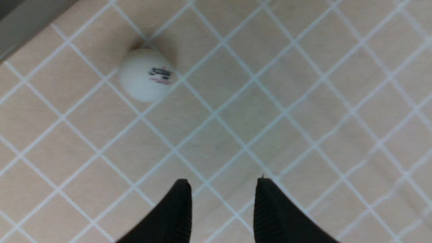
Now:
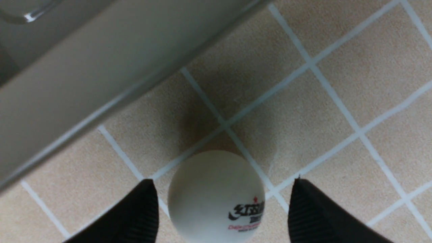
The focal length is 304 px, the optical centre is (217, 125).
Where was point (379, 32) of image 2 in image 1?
out of view
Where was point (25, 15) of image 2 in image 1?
out of view
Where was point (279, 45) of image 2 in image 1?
out of view
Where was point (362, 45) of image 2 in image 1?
out of view
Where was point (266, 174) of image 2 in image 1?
[179, 68]
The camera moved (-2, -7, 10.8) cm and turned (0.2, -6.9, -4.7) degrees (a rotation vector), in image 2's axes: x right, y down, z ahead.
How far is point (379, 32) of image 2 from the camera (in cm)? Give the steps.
In image 1: out of view, so can't triangulate
Estimated depth ≈ 13.5 cm
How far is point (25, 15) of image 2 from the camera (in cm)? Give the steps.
In image 1: out of view, so can't triangulate
Estimated depth ≈ 13.8 cm
